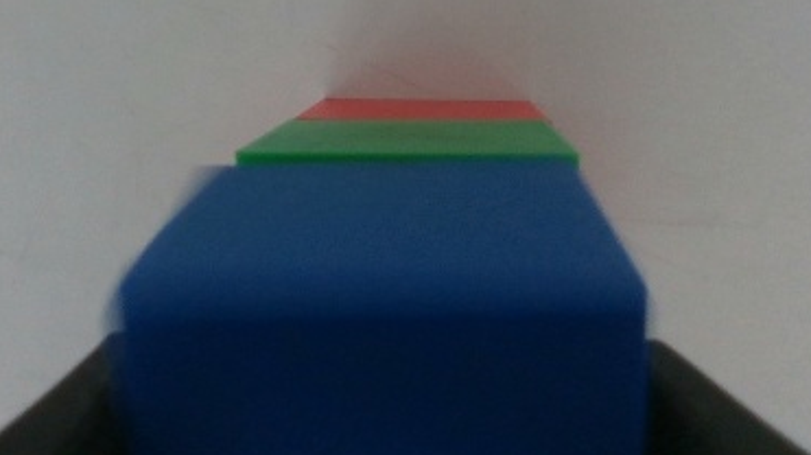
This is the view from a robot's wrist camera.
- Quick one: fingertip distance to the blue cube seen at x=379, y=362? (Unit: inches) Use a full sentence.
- Measured at the fingertips, my distance to the blue cube seen at x=379, y=362 is 0.9 inches.
